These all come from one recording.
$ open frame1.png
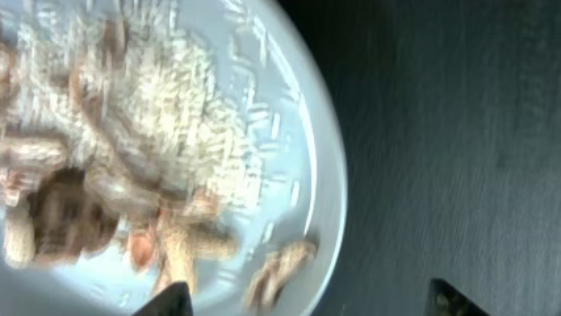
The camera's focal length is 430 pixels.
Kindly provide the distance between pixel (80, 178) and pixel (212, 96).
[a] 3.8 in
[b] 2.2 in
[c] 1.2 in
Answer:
b
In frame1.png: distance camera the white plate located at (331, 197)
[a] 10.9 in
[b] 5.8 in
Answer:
b
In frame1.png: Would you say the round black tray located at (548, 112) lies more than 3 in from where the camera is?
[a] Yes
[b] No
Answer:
a
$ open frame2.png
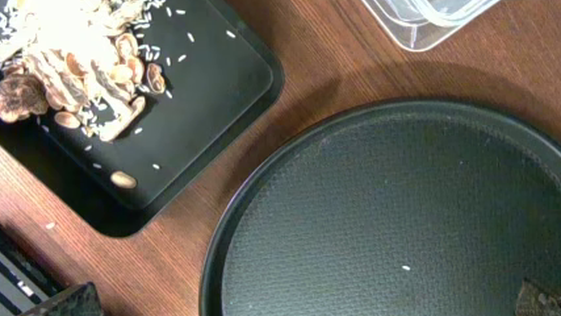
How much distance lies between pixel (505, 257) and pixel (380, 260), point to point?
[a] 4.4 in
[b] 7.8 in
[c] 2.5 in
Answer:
a
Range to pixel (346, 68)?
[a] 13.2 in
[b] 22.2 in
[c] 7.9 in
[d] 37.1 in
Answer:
a
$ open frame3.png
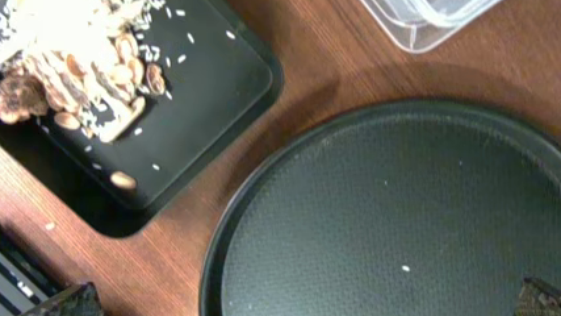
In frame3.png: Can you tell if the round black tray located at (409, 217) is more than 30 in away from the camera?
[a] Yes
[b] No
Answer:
b
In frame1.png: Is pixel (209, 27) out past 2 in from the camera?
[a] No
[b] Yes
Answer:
b
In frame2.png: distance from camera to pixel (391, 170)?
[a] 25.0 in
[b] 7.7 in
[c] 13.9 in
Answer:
c
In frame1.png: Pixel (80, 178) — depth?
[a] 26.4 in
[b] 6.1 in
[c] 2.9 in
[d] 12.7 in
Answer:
b
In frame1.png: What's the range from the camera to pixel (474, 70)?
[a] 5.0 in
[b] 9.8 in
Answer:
a
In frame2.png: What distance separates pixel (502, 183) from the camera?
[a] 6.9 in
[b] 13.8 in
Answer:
b
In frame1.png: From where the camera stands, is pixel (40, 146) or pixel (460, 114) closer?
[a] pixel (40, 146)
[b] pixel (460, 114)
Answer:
b
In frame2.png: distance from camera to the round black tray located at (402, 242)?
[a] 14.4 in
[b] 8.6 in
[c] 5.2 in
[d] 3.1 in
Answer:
a
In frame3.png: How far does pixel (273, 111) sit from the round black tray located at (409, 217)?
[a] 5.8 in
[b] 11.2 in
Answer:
a
